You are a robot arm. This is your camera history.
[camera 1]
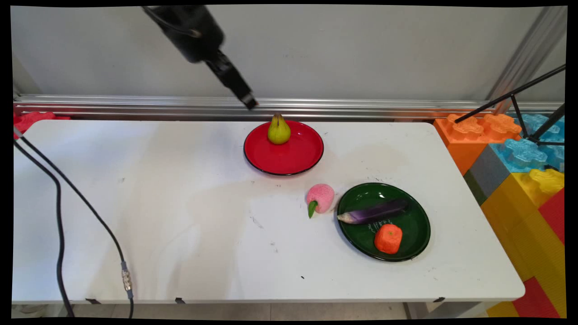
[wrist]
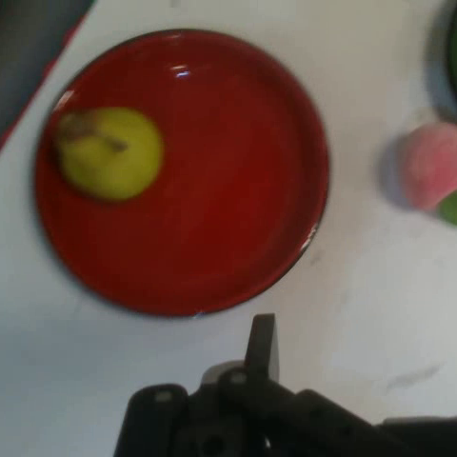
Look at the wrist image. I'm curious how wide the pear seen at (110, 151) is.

8.3 cm

